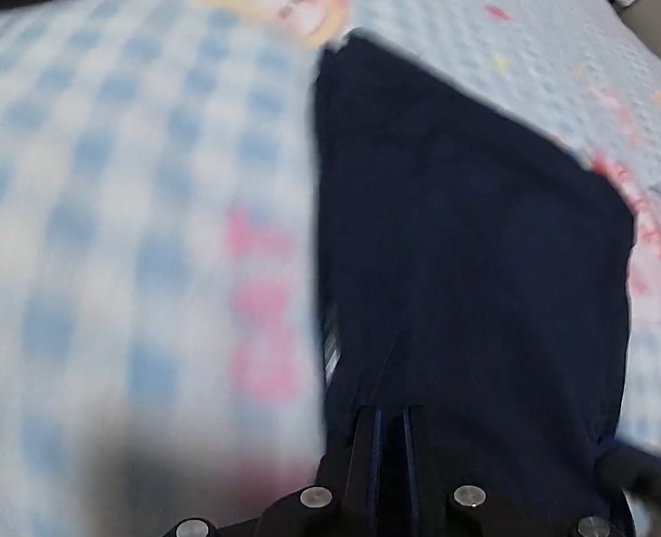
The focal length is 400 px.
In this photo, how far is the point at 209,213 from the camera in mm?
130

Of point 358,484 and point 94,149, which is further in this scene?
point 94,149

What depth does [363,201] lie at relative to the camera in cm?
15.1

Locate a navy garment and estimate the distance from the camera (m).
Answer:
(462, 222), 0.161 m

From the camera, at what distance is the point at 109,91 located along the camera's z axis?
13.2 cm

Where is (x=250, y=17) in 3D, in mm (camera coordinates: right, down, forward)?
(-50, -144, 196)

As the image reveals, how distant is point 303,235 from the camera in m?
0.142

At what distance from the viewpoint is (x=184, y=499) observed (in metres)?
0.090

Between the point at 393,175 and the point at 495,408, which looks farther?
the point at 393,175

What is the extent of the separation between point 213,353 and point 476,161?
0.469 ft

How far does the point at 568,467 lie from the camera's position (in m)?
0.128

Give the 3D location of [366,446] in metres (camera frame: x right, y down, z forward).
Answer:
(0.008, 0.042, 0.089)

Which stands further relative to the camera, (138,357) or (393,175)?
(393,175)

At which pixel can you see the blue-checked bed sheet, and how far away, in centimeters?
(70, 207), 10.6 centimeters

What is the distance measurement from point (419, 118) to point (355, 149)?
43 millimetres

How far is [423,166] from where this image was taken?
0.166 m

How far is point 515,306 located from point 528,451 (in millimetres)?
59

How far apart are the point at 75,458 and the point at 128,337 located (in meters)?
0.036
